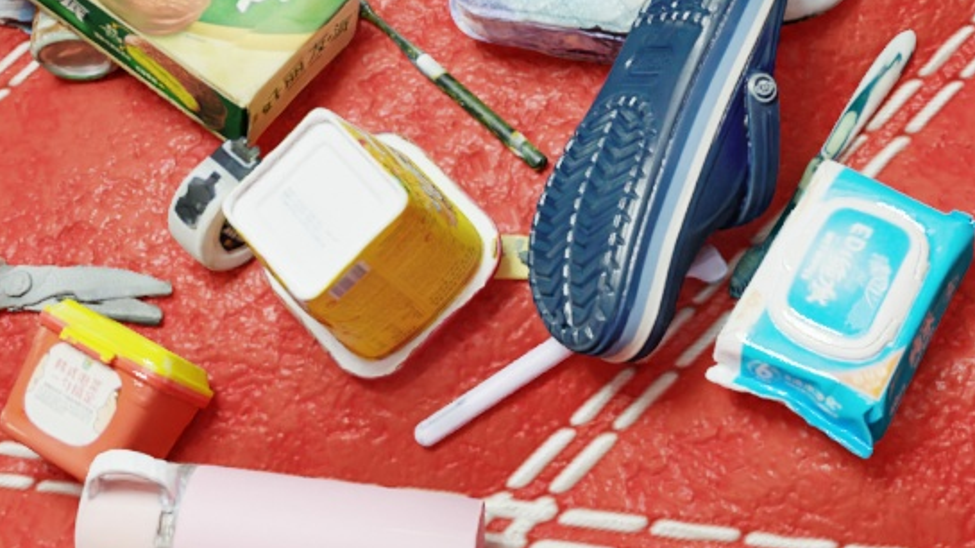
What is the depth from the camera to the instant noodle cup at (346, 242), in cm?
86.7
